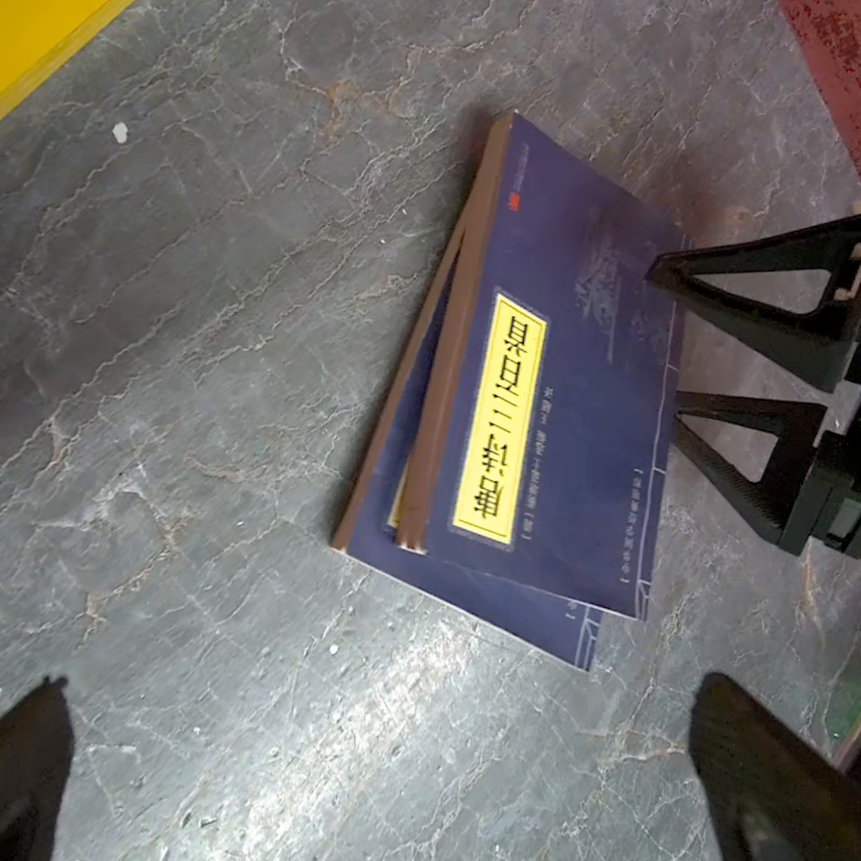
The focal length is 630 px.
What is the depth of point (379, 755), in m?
0.24
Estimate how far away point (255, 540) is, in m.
0.23
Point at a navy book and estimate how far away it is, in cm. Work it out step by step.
Location: (547, 432)
Edge pixels: (519, 583), (606, 179)
Size in pixels = √((606 − 519)² + (583 − 179)²) = 413 px
Physical size ≈ 18.8 cm
Depth = focal length × physical size ÷ size in pixels = 630 × 18.8 ÷ 413 = 28.7 cm
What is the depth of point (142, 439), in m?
0.22
